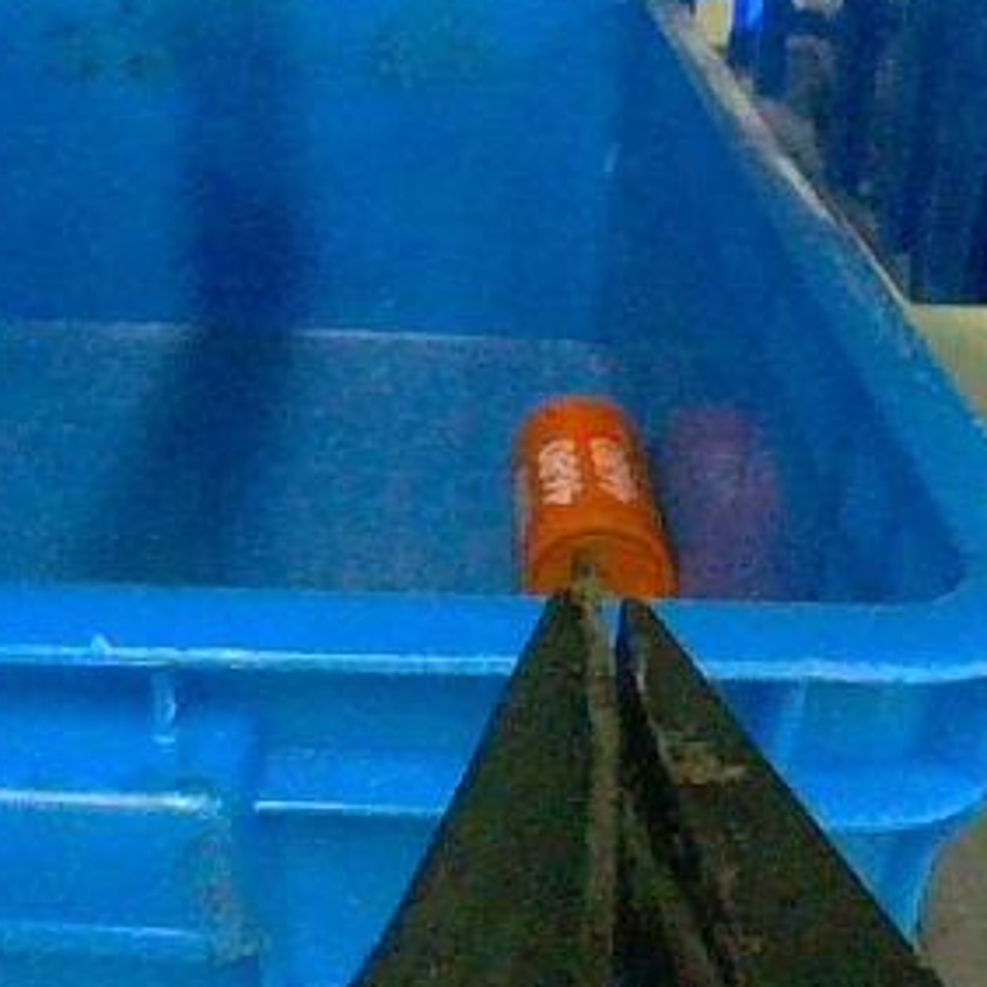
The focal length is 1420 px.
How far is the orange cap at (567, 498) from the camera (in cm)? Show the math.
Real size ~ 4.3 cm
Endpoints: (514, 502), (651, 494)
Size in pixels = sqrt((651 - 514)**2 + (502 - 494)**2) = 137 px
Depth = focal length * real size / size in pixels = 1420 * 4.3 / 137 = 44.6 cm
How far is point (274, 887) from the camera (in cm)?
18.8
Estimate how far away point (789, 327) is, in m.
0.30
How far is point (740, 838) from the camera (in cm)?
7.3
